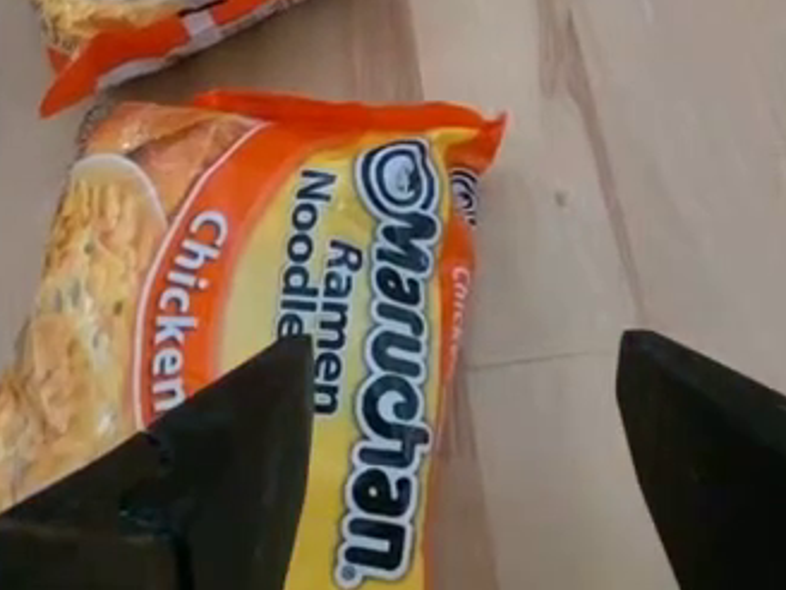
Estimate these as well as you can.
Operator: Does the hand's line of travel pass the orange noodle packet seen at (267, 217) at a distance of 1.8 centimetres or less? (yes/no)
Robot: No.
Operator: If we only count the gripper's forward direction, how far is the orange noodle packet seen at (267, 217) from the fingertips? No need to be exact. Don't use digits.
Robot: Seven centimetres.
